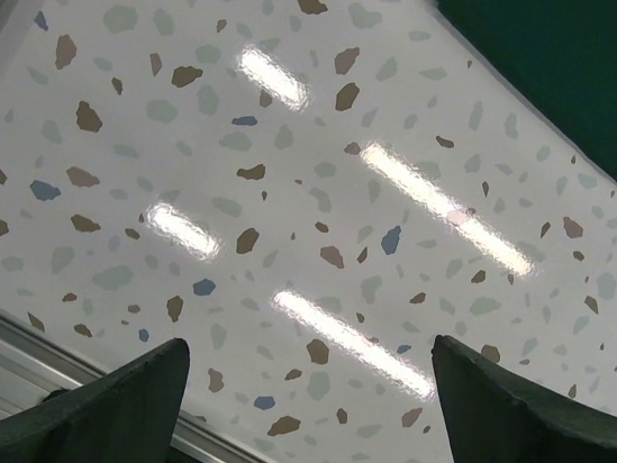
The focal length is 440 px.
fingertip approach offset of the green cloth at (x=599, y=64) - 23 cm.
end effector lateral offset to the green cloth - Right by 19 cm.
